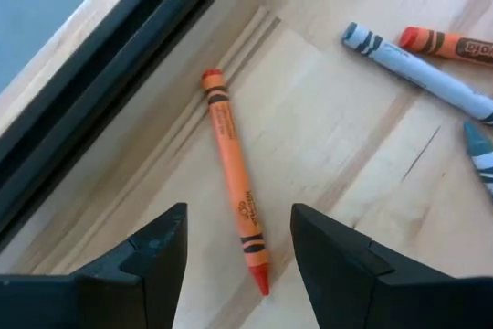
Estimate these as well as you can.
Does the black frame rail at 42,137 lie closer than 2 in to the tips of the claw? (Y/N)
N
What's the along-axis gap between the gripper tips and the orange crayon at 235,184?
9 mm
